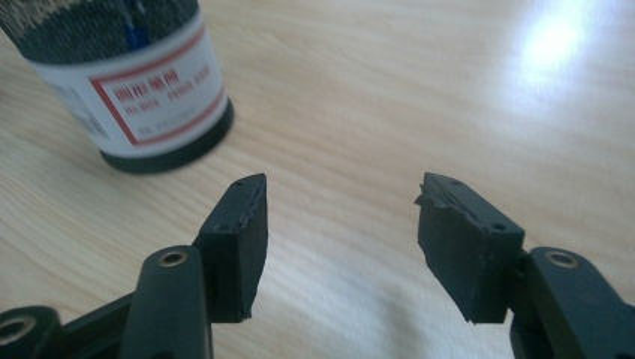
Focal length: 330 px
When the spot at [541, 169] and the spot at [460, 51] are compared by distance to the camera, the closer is the spot at [541, 169].
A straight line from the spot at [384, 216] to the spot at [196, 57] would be twelve centimetres long.
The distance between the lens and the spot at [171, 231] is sixteen centimetres.
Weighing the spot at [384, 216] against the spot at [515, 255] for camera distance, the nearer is the spot at [515, 255].
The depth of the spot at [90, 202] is seventeen centimetres.
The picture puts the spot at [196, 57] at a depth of sixteen centimetres.
